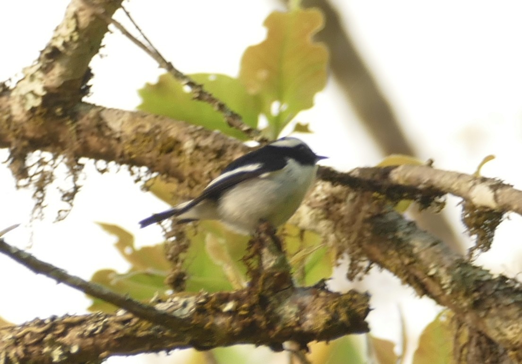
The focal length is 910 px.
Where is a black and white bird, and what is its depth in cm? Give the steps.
Pixel: (253, 188)
Opposite edges: (141, 226), (326, 157)
Size in pixels = √((326 - 141)² + (226 - 157)²) = 197 px
True size ≈ 10.1 cm
Depth = focal length · true size / size in pixels = 910 · 10.1 / 197 = 46.7 cm
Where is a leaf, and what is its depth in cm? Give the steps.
Pixel: (286, 66)
Opposite edges: (270, 137), (301, 9)
Size in pixels = √((301 - 270)² + (137 - 9)²) = 132 px
True size ≈ 7.5 cm
Depth = focal length · true size / size in pixels = 910 · 7.5 / 132 = 51.7 cm
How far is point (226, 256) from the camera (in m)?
0.493
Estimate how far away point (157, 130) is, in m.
0.479
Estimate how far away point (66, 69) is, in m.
0.480
